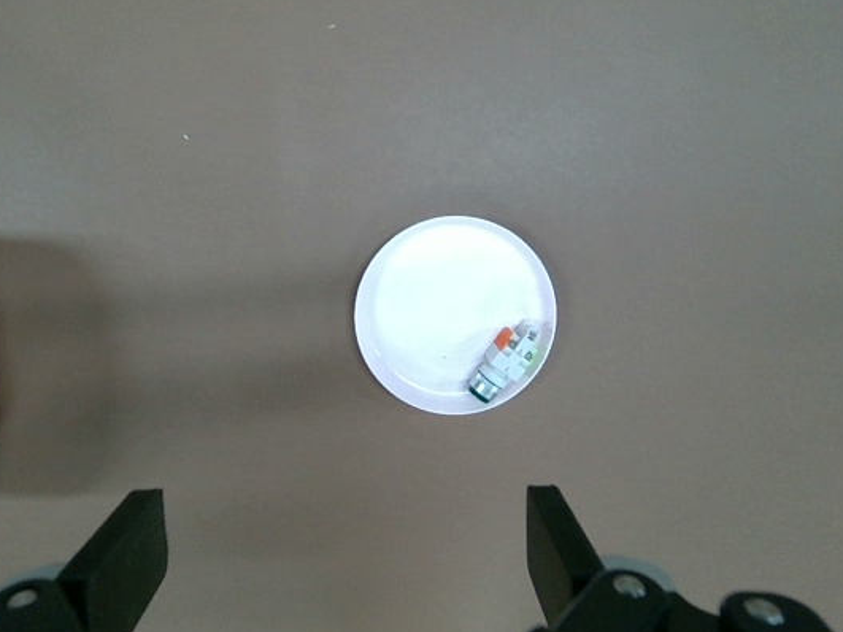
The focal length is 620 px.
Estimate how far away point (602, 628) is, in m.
0.09
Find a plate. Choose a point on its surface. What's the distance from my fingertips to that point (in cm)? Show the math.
Where the fingertips would meet: at (345, 499), depth ≈ 16.4 cm
Plate: at (454, 280), depth ≈ 57.3 cm
Ahead = object depth − fingertip depth = 57.3 − 16.4 = 40.9 cm
Right of the fingertips ≈ 7.5 cm
Down from the fingertips ≈ -5.5 cm
Total distance = √(ahead² + right² + down²) = √(40.9² + 7.5² + (-5.5)²) = 41.9 cm
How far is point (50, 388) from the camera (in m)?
0.60
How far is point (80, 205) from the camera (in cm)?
57.6
